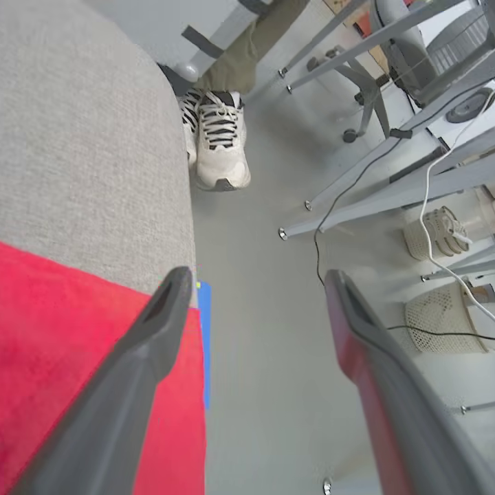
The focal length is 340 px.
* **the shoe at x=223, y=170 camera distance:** 26.9 inches
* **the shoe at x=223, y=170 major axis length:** 7.7 inches
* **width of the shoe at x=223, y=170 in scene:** 3.9 inches
